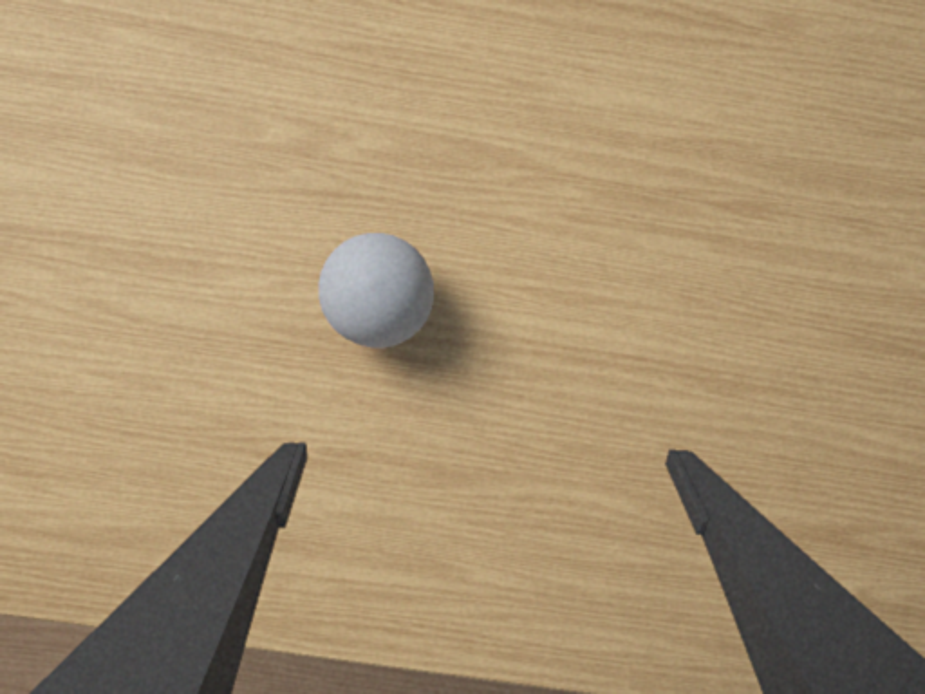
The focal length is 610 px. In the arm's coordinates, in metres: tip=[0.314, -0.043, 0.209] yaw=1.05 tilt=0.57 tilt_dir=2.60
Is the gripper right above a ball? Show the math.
Ball: pixel (376, 290)
Spot straight below the gripper: (459, 405)
Gap right in the picture ≈ -0.042 m
Gap up in the picture ≈ 0.057 m
Picture right, in the arm's axes = (cos(yaw), sin(yaw)) = (cos(1.05), sin(1.05)) = (0.498, 0.867)
Picture up, in the arm's axes = (-sin(yaw), cos(yaw)) = (-0.867, 0.498)
Move = gap right × picture right + gap up × picture up = -0.042 × (0.498, 0.867) + 0.057 × (-0.867, 0.498) = (-0.070, -0.008) m
Target = tip + move = (0.314, -0.043) + (-0.070, -0.008) = (0.244, -0.051) m
Length of the move = √((-0.070)² + (-0.008)²) = 0.070 m
Lined up (within 0.02 m)? 0.070 ≥ 0.02, so no
